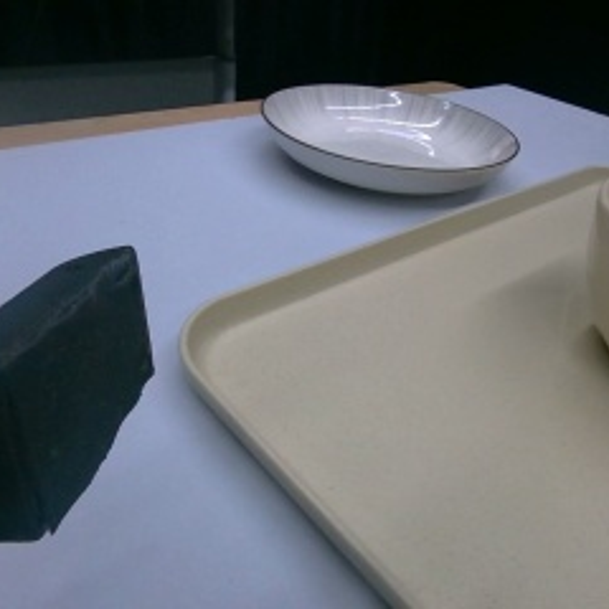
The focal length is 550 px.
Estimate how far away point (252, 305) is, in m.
0.226
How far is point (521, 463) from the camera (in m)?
0.183
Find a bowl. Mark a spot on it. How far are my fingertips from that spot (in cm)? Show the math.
Where the fingertips would meet: at (377, 280), depth ≈ 10.8 cm
Bowl: at (399, 143), depth ≈ 43.3 cm
Forward = object depth - fingertip depth = 43.3 - 10.8 = 32.5 cm
Right of the fingertips ≈ 3.2 cm
Down from the fingertips ≈ -12.2 cm
Distance = sqrt(forward^2 + right^2 + down^2) = sqrt(32.5^2 + 3.2^2 + (-12.2)^2) = 34.9 cm
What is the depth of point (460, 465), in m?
0.179
